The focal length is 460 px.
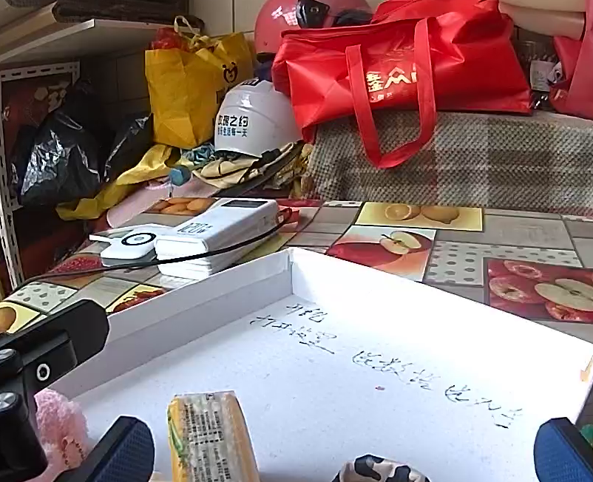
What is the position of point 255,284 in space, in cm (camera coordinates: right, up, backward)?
(-3.2, -3.3, -34.7)

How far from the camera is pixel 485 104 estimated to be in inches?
25.25

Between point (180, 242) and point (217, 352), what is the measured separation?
15.5 cm

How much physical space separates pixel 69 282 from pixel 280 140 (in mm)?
540

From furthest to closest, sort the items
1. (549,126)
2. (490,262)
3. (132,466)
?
(549,126), (490,262), (132,466)

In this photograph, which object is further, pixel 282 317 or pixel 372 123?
pixel 372 123

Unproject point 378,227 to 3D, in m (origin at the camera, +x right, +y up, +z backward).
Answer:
(0.097, 0.017, -0.531)

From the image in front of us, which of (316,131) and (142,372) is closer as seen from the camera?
(142,372)

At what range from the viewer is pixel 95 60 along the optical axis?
1.12 metres

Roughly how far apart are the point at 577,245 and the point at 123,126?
0.91 metres

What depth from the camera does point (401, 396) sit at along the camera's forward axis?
0.24m

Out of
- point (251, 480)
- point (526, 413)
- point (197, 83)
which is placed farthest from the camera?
point (197, 83)

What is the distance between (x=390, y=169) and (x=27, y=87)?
90.8cm

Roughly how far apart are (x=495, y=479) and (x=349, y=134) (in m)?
0.61

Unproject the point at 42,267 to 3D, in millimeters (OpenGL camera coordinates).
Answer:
(-665, -54, -1056)

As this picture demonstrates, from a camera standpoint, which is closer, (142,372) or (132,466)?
(132,466)

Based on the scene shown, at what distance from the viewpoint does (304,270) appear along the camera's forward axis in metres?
0.36

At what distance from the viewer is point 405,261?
42.6cm

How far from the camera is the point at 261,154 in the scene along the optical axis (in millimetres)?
872

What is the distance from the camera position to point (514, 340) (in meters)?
0.23

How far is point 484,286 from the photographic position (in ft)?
1.19

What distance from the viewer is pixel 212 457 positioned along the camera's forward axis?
5.53 inches

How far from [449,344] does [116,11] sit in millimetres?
902
